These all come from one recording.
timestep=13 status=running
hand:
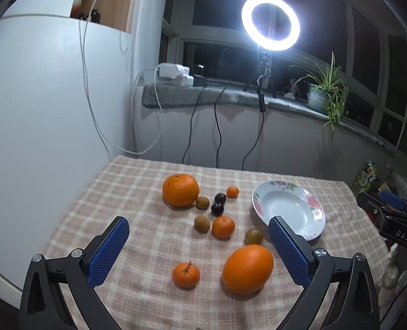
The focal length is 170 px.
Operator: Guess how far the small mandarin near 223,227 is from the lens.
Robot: About 260 millimetres
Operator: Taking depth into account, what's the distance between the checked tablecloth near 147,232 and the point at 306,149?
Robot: About 662 millimetres
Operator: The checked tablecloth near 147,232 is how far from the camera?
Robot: About 257 millimetres
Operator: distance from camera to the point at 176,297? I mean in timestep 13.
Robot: About 168 millimetres
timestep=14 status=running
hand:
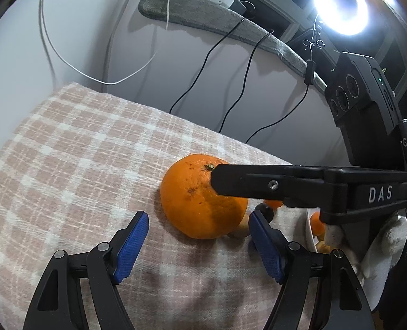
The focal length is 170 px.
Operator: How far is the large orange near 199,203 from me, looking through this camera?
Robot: About 107 millimetres
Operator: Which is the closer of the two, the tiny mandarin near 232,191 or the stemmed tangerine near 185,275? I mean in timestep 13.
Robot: The stemmed tangerine
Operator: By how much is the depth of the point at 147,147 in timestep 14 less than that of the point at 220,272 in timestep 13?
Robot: 40 millimetres
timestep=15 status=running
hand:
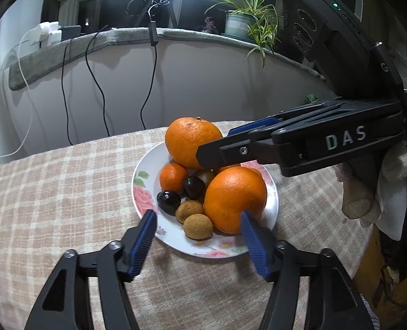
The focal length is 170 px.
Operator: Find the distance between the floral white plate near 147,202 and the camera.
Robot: About 166 millimetres
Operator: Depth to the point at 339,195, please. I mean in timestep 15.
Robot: About 263 millimetres
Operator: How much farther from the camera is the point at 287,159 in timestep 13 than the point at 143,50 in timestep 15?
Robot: 319 millimetres
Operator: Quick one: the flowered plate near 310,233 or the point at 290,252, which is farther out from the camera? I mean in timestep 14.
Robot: The flowered plate near 310,233
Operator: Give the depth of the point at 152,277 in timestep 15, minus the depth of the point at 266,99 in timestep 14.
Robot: -261 millimetres
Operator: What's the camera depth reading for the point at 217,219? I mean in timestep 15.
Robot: About 151 millimetres
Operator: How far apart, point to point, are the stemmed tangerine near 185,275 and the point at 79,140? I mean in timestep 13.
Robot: About 340 millimetres
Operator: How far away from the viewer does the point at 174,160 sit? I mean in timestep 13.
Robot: About 661 millimetres
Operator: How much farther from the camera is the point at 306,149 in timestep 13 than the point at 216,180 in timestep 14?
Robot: 510 millimetres
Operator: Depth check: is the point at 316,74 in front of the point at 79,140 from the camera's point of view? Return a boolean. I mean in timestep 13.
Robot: False
